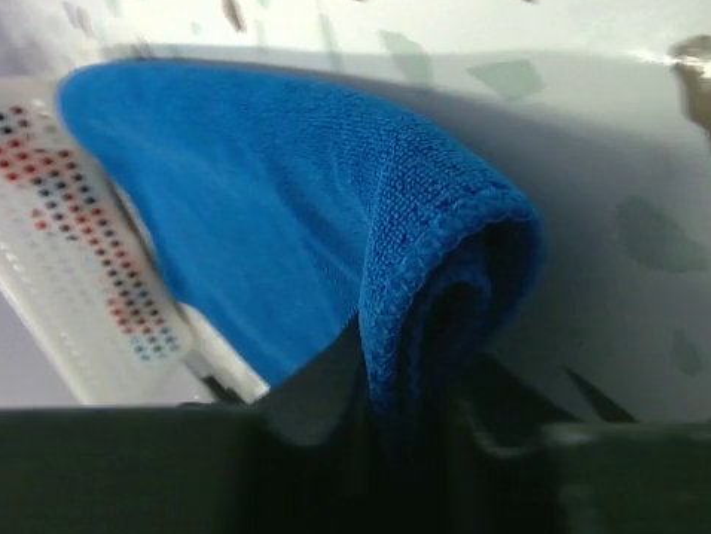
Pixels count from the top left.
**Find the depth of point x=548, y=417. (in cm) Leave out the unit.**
7.5

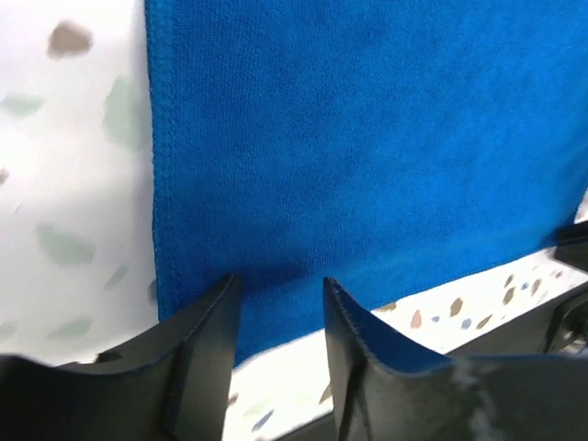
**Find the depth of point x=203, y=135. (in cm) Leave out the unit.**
11.7

